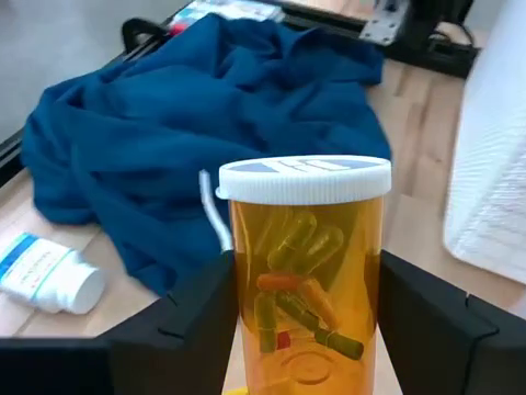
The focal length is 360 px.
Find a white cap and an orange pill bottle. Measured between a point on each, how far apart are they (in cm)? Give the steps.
White cap: pixel (305, 177), depth ≈ 8.2 cm
Orange pill bottle: pixel (305, 279), depth ≈ 8.8 cm
Offset across the image ≈ 2.5 cm
Depth offset = 8.8 − 8.2 = 0.6 cm
Straight-line distance = √(offset across the image² + depth offset²) = √(2.5² + 0.6²) = 2.6 cm
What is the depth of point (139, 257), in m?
0.317
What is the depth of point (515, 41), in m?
0.313
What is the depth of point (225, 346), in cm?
8.4
